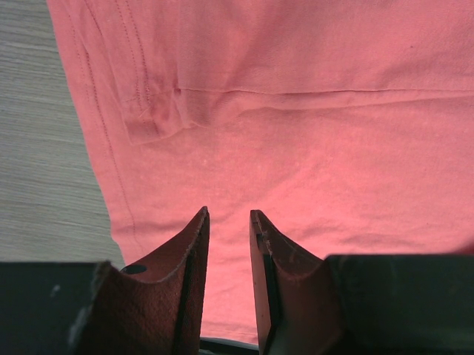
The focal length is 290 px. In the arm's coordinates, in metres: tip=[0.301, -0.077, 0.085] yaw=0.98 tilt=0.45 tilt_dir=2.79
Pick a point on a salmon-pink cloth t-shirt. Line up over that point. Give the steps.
Salmon-pink cloth t-shirt: at (318, 114)
Spot straight below the gripper: (242, 162)
Error right in the image ≈ 0.050 m
Error up in the image ≈ 0.037 m
Image right, in the arm's axes = (cos(yaw), sin(yaw)) = (cos(0.98), sin(0.98)) = (0.557, 0.830)
Image up, in the arm's axes = (-sin(yaw), cos(yaw)) = (-0.830, 0.557)
Move = error right · image right + error up · image up = 0.050 · (0.557, 0.830) + 0.037 · (-0.830, 0.557) = (-0.003, 0.062) m
Target = tip + move = (0.301, -0.077) + (-0.003, 0.062) = (0.298, -0.015) m
Distance to move = √((-0.003)² + 0.062²) = 0.062 m
Lined up to begin with (within 0.02 m)? 0.062 ≥ 0.02, so no
